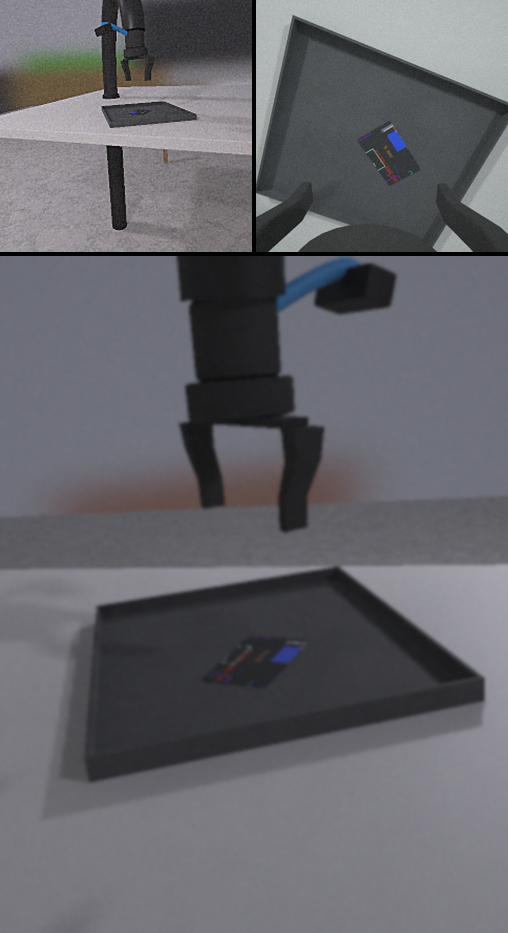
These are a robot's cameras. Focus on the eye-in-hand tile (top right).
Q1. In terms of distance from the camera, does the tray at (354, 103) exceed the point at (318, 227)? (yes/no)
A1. no

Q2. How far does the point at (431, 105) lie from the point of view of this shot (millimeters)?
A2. 248

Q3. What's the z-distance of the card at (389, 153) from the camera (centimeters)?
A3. 26.8

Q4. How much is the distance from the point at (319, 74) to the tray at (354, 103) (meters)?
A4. 0.057

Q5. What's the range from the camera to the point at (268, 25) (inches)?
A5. 9.0

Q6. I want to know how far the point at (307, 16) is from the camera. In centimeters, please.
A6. 22.5

